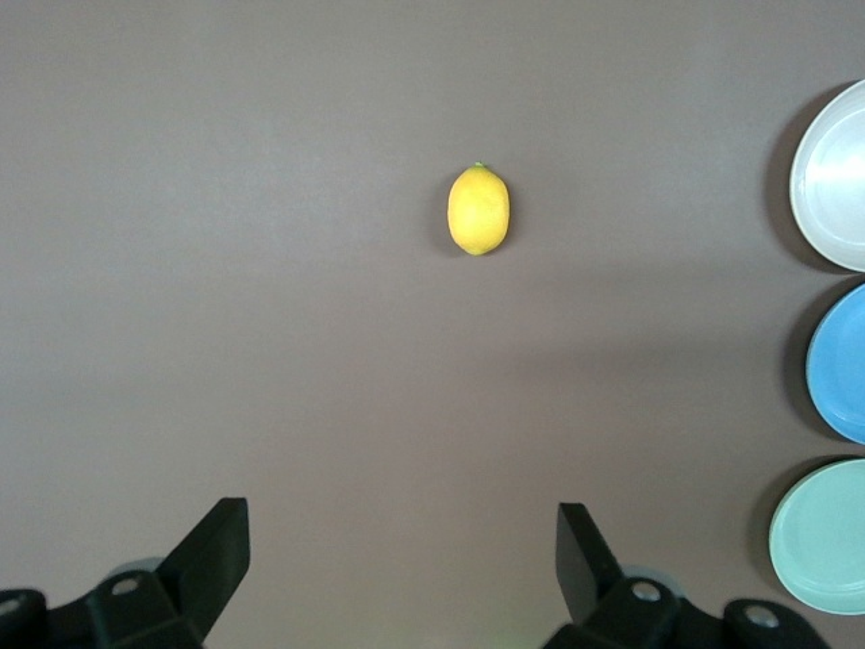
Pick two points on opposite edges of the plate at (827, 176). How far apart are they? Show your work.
Actual span ≈ 15.3 cm
Edges: (827, 104), (827, 258)
Span in the image = 258 − 104 = 154 px
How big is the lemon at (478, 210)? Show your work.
Actual span ≈ 9.4 cm
Edges: (478, 162), (478, 254)
Span in the image = 254 − 162 = 92 px
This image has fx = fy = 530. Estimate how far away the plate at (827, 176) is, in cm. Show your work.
Distance from the camera = focal length × actual span ÷ span in the image = 530 × 15.3 ÷ 154 = 52.7 cm
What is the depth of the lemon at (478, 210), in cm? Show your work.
Distance from the camera = focal length × actual span ÷ span in the image = 530 × 9.4 ÷ 92 = 54.2 cm
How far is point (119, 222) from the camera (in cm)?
58.3
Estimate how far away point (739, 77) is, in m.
0.535
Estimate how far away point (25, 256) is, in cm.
59.4
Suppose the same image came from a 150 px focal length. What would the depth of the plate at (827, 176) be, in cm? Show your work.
Distance from the camera = focal length × actual span ÷ span in the image = 150 × 15.3 ÷ 154 = 14.9 cm
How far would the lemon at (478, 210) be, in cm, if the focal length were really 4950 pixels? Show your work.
Distance from the camera = focal length × actual span ÷ span in the image = 4950 × 9.4 ÷ 92 = 505.8 cm
